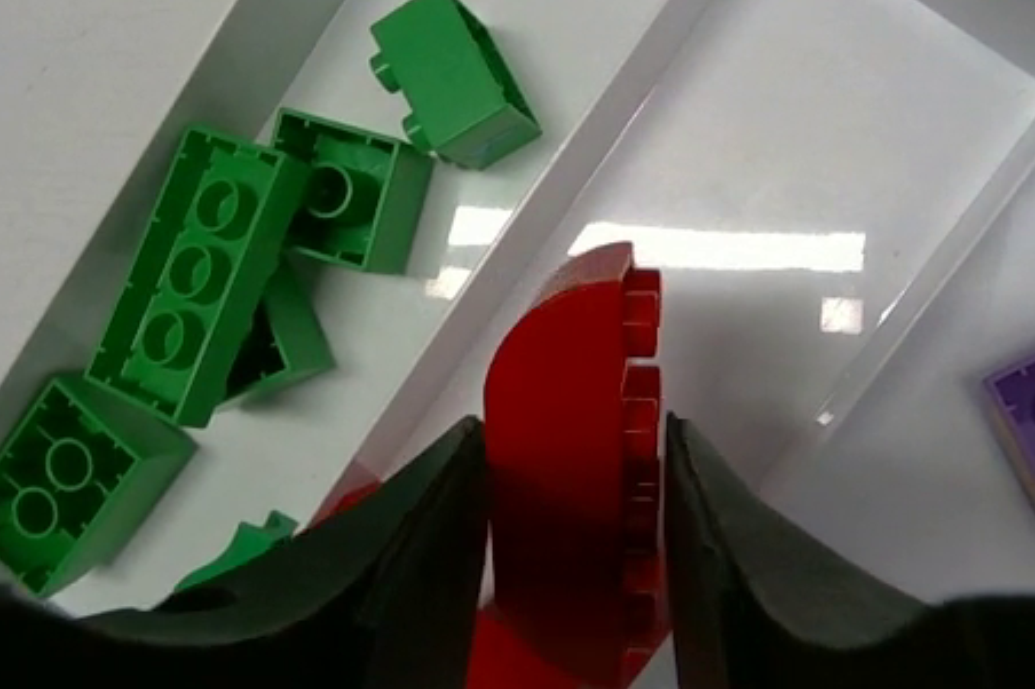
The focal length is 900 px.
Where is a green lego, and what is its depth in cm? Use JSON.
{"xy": [438, 53], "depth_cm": 19.3}
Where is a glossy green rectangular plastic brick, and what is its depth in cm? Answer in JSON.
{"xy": [230, 200], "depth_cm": 20.8}
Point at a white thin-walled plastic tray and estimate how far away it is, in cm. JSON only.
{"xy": [896, 161], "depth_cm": 20.9}
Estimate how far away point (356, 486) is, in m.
0.217
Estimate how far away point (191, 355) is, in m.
0.202
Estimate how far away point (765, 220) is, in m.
0.214
